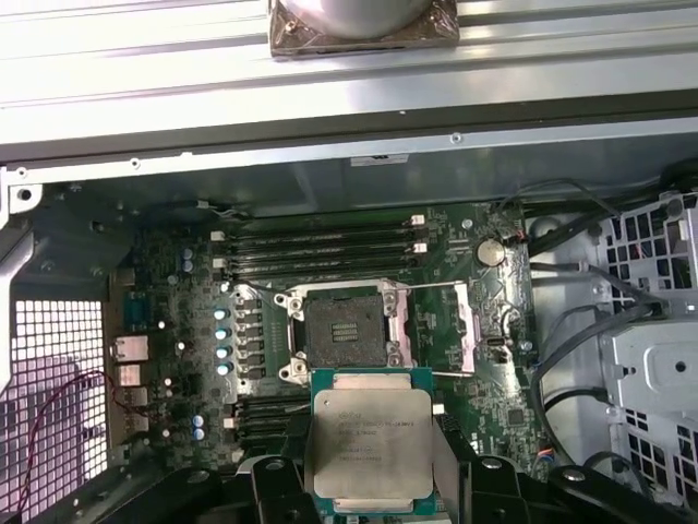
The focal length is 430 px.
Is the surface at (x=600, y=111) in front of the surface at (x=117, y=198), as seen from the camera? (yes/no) yes
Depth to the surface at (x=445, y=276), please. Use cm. 32.7cm
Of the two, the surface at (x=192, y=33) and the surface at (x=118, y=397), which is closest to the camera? the surface at (x=118, y=397)
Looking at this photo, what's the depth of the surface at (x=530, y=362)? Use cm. 31.5cm
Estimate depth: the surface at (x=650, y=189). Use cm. 30.1cm
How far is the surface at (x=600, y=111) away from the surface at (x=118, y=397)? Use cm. 33.2cm
